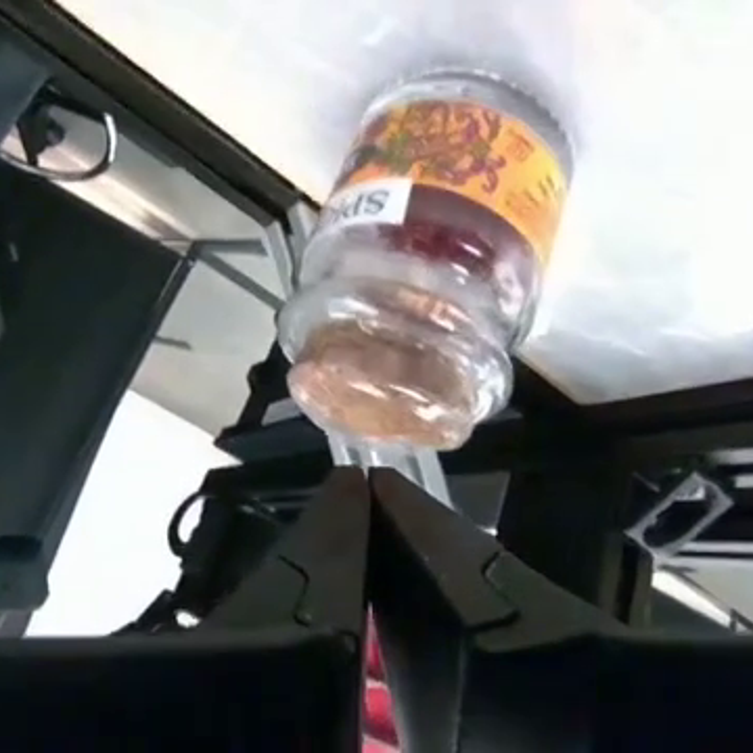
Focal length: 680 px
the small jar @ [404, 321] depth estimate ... 10.0 cm.
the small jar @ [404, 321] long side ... 6.4 cm.
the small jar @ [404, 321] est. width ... 3.7 cm.
